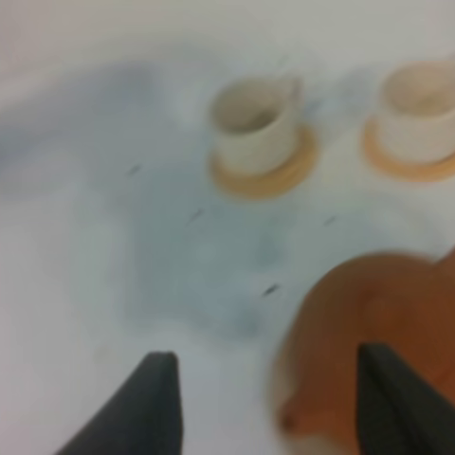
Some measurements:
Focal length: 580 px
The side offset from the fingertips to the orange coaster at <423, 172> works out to 0.111 m right.
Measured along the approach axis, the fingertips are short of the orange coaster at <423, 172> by 0.231 m.
